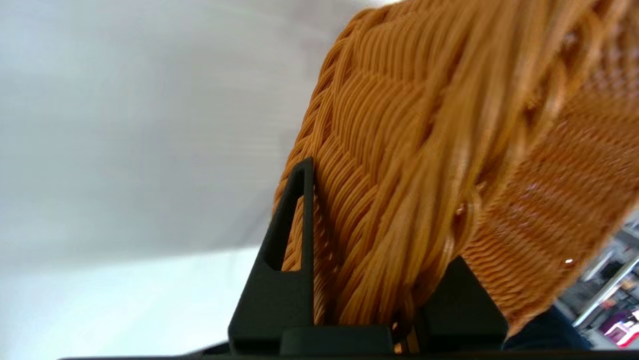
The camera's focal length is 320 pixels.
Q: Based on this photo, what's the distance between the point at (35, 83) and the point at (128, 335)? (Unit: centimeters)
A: 21.3cm.
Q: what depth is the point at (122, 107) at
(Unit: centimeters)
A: 17.9cm.
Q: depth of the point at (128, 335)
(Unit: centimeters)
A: 26.9cm.
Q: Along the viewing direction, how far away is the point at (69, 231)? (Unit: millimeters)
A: 198mm.
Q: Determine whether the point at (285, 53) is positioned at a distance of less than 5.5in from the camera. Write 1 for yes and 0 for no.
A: 0
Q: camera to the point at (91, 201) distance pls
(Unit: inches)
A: 7.7in.
